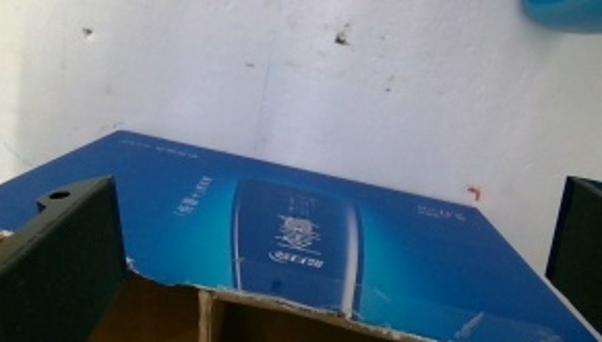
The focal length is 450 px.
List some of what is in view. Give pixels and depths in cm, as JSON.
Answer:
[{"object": "box", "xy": [303, 235], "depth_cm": 19.7}]

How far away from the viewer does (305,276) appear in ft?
0.54

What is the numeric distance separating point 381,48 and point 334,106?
45 millimetres

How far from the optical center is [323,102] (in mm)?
287

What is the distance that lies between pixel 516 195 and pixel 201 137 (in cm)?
21.5

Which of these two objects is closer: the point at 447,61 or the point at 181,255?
the point at 181,255

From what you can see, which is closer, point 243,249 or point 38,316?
point 38,316

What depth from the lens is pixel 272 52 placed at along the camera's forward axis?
27.8 centimetres

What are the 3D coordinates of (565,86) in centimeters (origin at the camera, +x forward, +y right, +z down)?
(28.4, 16.7, -5.3)

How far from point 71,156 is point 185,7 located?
0.366ft

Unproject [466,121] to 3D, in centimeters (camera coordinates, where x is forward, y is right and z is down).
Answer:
(29.0, 10.6, -3.2)

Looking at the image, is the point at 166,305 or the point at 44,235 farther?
the point at 166,305

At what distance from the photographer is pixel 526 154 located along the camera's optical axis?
0.30 meters

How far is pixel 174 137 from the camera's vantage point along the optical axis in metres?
0.29

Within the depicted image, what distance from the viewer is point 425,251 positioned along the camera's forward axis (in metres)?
0.21

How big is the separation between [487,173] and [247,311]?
0.602ft

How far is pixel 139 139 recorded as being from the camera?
0.28 meters

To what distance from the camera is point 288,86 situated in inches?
11.17
